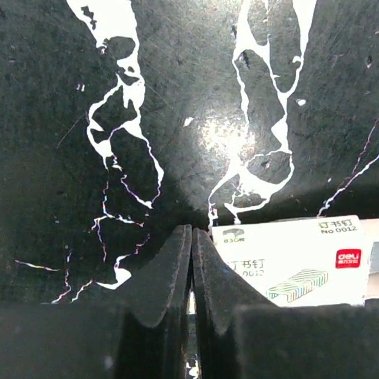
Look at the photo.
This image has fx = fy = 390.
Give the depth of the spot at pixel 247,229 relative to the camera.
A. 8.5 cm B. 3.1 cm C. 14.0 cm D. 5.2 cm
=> C
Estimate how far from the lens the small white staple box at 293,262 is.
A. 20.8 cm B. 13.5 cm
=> B
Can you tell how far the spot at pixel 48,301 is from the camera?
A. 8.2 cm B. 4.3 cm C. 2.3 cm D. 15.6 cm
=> D
